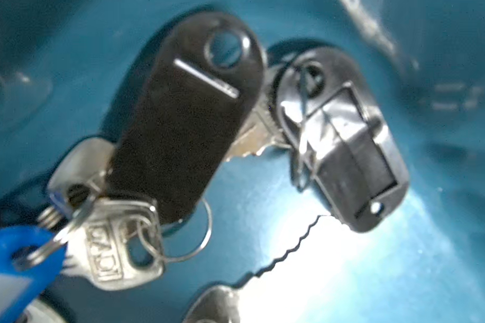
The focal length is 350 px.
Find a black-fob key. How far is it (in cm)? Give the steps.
Position in the image: (203, 84)
Opposite edges: (140, 195), (238, 19)
Apparent span = sqrt((238 - 140)^2 + (195 - 19)^2) = 201 px
Real span: about 4.0 cm
Depth = focal length * real span / apparent span = 350 * 4.0 / 201 = 7.0 cm
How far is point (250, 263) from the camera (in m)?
0.093
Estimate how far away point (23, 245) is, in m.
0.074
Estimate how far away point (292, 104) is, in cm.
8.0
